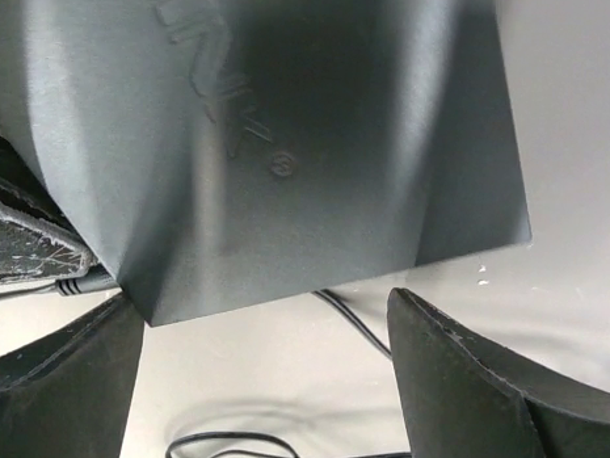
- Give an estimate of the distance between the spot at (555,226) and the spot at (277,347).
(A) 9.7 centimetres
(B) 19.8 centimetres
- (A) 9.7 centimetres
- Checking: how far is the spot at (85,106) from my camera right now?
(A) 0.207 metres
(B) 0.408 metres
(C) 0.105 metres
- (C) 0.105 metres
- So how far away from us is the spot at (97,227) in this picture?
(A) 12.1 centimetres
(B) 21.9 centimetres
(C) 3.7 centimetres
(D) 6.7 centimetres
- (A) 12.1 centimetres
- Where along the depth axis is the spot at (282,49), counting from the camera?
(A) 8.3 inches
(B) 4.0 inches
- (B) 4.0 inches
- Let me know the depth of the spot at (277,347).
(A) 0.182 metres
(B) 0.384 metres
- (A) 0.182 metres
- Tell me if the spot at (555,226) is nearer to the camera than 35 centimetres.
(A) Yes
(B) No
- (A) Yes
